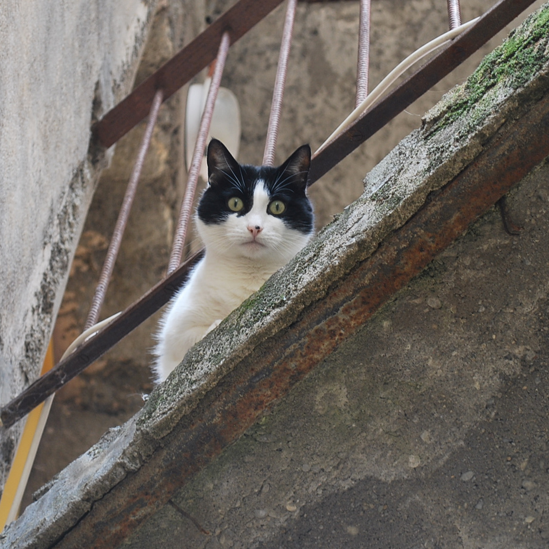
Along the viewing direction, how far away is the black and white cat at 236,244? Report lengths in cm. About 103.1 cm from the camera.
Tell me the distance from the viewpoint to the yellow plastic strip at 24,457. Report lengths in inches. Approximately 43.0 in.
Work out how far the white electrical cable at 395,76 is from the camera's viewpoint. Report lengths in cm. Close to 94.6 cm.
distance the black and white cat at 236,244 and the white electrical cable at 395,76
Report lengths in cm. Close to 22.2 cm.
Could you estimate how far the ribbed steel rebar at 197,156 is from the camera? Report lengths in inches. It's about 44.2 in away.
